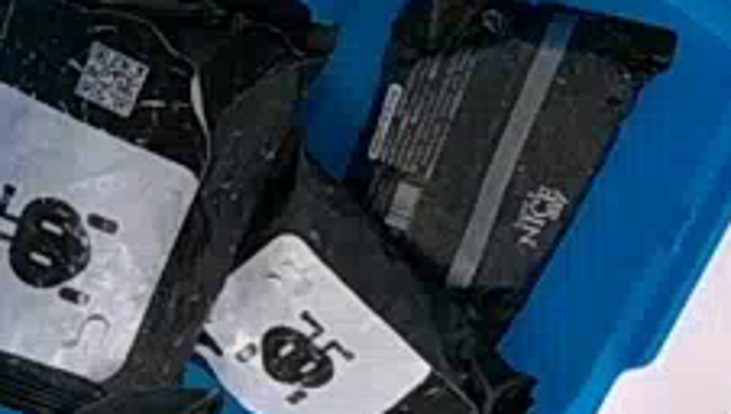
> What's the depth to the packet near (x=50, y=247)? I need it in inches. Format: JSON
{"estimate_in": 7.6}
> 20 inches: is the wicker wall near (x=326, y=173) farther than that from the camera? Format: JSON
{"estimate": null}
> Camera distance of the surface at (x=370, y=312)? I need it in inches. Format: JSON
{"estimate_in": 8.4}
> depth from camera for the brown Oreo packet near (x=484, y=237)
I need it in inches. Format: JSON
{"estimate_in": null}
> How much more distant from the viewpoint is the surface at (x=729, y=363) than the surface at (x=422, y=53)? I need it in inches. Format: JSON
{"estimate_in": 5.6}
